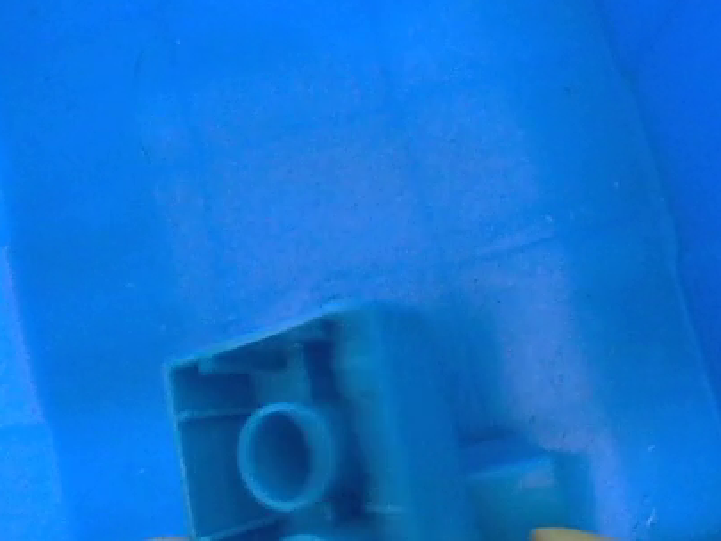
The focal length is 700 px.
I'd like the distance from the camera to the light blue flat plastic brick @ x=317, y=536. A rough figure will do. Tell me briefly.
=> Maybe 8 centimetres.
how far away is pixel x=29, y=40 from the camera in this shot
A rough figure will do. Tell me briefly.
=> It's about 14 centimetres away.
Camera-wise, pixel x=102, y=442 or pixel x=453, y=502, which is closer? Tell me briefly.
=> Pixel x=453, y=502 is closer.
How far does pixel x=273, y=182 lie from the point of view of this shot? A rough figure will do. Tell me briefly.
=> I'd estimate 14 centimetres.
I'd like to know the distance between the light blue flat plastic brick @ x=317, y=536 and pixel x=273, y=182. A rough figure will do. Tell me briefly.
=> That's roughly 7 centimetres.
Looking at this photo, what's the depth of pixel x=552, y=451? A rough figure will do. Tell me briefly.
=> The depth is 12 centimetres.
